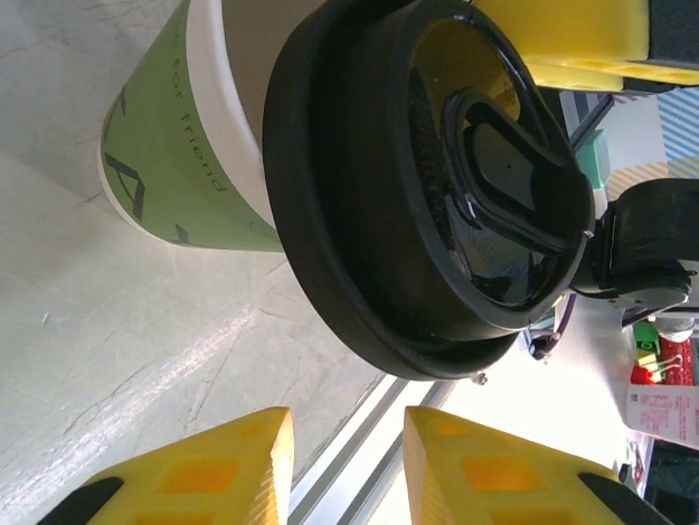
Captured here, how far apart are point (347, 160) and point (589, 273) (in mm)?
331

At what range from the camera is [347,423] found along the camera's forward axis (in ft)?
0.786

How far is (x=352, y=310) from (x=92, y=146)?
132 mm

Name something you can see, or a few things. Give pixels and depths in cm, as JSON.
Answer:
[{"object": "cup", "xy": [161, 161], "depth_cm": 10.6}, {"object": "black lid", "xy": [440, 184], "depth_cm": 7.7}]

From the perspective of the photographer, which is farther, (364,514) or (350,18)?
(364,514)

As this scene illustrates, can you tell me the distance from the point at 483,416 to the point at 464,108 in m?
0.317

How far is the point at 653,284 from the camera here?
0.304 meters

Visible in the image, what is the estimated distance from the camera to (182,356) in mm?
175

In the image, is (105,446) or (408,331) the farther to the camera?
(105,446)

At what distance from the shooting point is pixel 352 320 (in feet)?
0.251

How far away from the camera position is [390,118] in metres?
0.067

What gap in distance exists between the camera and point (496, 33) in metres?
0.095

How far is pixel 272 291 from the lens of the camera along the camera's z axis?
20.8cm

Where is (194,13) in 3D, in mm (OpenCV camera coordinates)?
(-28, -45, 79)

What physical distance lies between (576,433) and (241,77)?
0.557 metres

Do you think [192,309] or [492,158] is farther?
[192,309]

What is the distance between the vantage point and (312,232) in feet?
0.238

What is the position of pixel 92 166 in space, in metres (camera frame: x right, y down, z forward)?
(-0.092, -0.034, 0.155)
